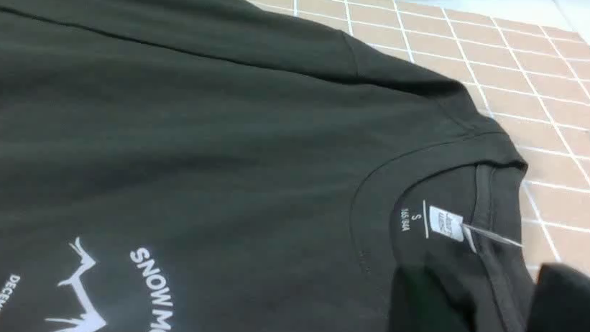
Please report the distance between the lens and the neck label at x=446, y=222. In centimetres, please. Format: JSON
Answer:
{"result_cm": 38.1}
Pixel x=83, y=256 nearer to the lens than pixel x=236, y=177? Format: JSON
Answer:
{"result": true}
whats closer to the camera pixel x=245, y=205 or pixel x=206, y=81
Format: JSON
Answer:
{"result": "pixel x=245, y=205"}
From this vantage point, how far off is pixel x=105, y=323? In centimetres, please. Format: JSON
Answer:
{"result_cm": 28.0}
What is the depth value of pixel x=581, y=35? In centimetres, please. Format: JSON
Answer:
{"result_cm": 64.8}
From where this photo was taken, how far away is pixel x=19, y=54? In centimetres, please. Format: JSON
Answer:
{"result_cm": 41.4}
